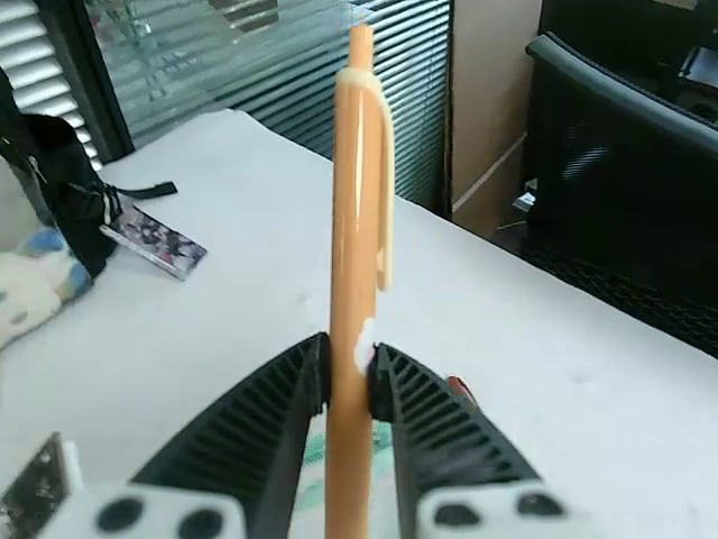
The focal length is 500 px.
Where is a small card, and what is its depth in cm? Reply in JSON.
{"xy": [136, 230], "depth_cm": 59.4}
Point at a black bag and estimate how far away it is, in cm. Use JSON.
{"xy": [58, 152], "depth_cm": 51.4}
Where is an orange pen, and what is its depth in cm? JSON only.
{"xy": [362, 117], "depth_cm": 12.7}
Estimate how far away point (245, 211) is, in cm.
65.4
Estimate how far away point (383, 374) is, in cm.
12.1
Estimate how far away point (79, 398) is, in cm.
46.3
